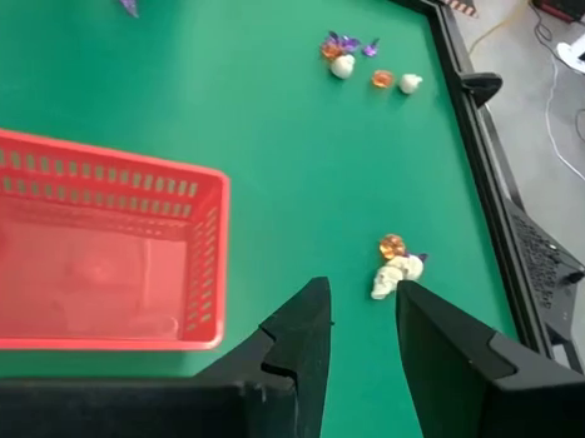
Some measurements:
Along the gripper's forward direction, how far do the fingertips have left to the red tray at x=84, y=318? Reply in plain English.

The red tray at x=84, y=318 is 11.5 centimeters ahead.

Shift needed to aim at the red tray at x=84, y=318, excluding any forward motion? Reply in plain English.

16.0 centimeters left and 8.4 centimeters down, roughly.

